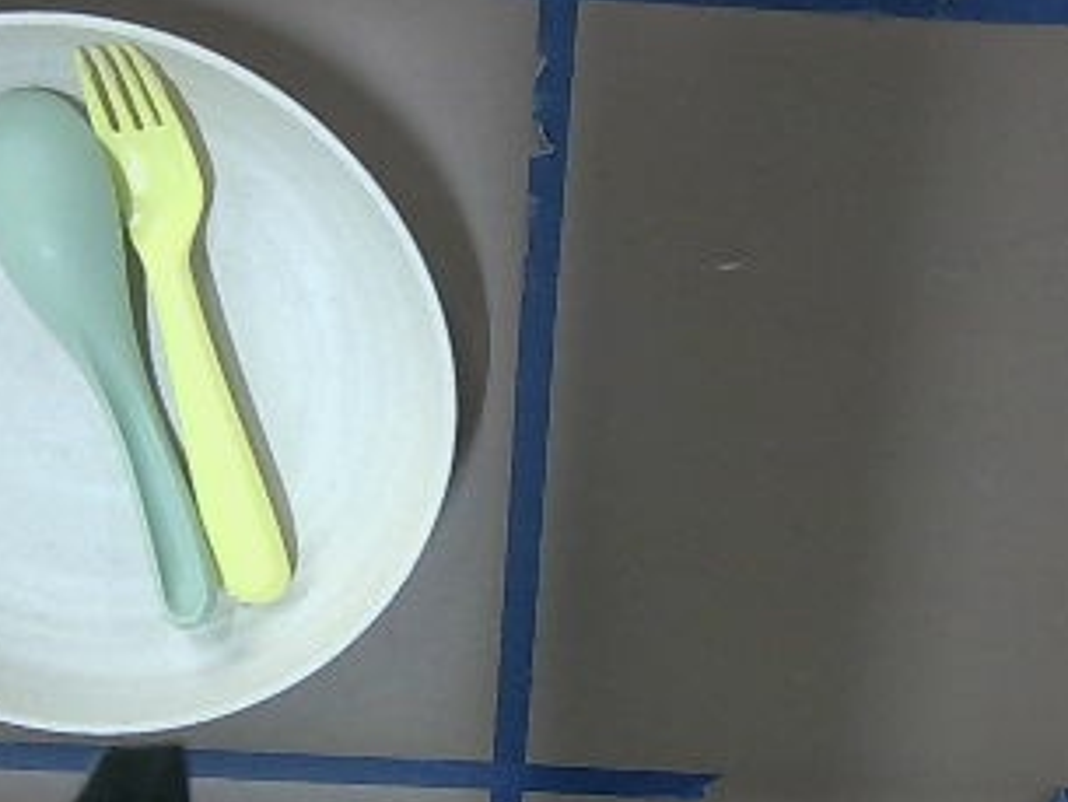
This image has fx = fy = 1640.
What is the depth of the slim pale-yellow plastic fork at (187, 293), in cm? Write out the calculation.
True size ~ 15.5 cm
Edge pixels: (119, 46), (272, 600)
Size in pixels = sqrt((272 - 119)**2 + (600 - 46)**2) = 575 px
Distance = focal length * true size / size in pixels = 1640 * 15.5 / 575 = 44.2 cm
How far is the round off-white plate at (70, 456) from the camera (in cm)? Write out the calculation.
True size ~ 19.7 cm
Edge pixels: (70, 15), (70, 730)
Size in pixels = 730 - 15 = 715 px
Distance = focal length * true size / size in pixels = 1640 * 19.7 / 715 = 45.2 cm
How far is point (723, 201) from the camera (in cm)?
43.6
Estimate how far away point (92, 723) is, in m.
0.46
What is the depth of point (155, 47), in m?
0.40
